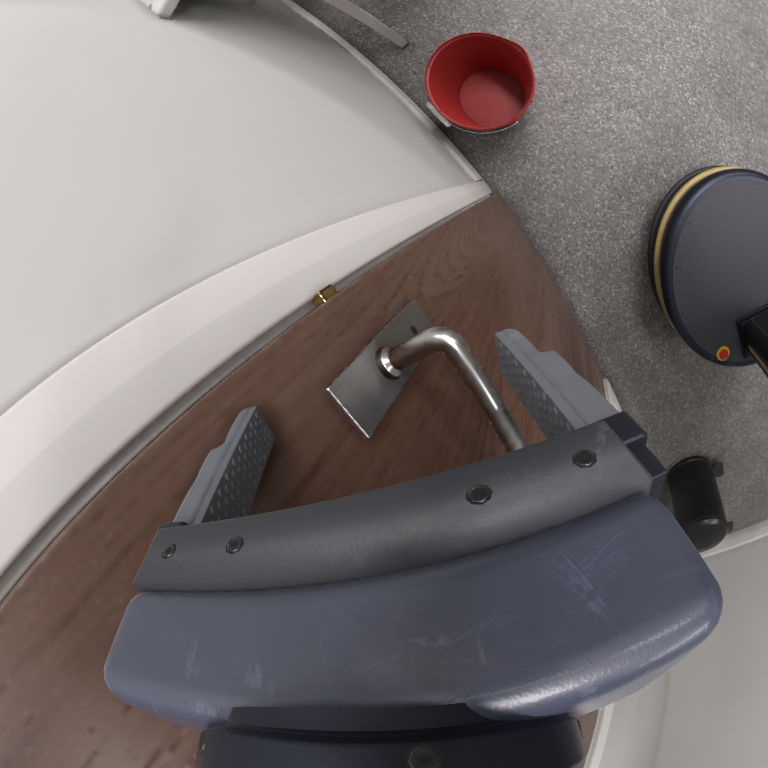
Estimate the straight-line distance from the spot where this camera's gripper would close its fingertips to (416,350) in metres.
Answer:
0.081

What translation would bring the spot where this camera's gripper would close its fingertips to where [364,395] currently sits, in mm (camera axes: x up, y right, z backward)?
(-5, -9, -70)

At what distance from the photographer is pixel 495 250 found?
621 mm

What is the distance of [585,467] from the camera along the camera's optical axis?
0.180ft

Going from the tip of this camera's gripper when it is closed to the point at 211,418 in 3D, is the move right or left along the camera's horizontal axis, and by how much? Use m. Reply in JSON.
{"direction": "left", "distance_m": 0.078}

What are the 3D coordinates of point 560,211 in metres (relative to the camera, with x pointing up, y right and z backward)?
(0.548, 0.561, -0.942)

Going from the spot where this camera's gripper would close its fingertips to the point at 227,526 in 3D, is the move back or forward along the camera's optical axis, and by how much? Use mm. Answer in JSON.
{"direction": "back", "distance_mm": 85}

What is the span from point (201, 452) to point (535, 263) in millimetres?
994

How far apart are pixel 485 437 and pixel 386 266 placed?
18.7 centimetres

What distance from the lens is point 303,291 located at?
0.254 m

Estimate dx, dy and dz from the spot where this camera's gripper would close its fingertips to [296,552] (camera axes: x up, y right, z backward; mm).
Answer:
(-29, -13, 97)

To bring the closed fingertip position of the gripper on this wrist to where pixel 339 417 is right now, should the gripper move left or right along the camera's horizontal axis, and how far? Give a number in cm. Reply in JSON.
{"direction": "left", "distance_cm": 2.4}

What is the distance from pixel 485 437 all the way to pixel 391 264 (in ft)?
0.616

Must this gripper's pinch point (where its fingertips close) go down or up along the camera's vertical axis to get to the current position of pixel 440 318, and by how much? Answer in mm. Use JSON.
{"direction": "up", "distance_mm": 68}

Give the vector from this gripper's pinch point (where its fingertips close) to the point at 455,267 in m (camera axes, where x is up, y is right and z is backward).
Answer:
(0.152, 0.095, -0.277)

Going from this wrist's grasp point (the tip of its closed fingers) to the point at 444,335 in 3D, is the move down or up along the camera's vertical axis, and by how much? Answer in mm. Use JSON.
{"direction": "up", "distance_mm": 33}

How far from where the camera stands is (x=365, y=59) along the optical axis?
830 millimetres

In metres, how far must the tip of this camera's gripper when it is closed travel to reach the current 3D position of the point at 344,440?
0.064

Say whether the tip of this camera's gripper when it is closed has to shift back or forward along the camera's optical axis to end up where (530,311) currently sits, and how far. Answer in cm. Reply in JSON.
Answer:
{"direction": "forward", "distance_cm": 48.2}

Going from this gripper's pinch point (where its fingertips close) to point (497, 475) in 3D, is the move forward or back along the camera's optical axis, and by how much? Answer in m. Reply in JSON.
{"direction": "back", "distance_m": 0.095}
